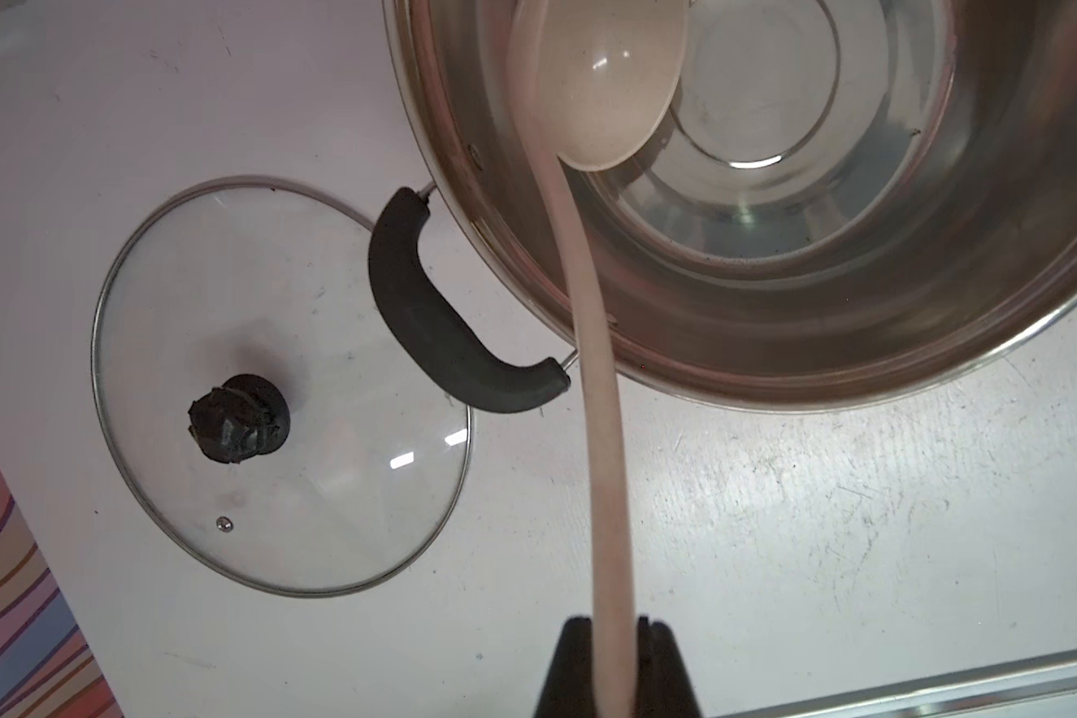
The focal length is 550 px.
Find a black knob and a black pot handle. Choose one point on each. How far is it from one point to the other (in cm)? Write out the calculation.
Black knob: pixel (241, 415), depth: about 29.4 cm
Black pot handle: pixel (501, 388), depth: about 18.7 cm
Offset across the image: about 16.5 cm
Depth offset = 29.4 - 18.7 = 10.7 cm
Distance = sqrt(offset across the image^2 + depth offset^2) = sqrt(16.5^2 + 10.7^2) = 19.7 cm
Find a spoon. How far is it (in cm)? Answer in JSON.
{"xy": [599, 29], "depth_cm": 21.6}
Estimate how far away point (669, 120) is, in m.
0.291
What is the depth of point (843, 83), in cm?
28.1
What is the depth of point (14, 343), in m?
0.353
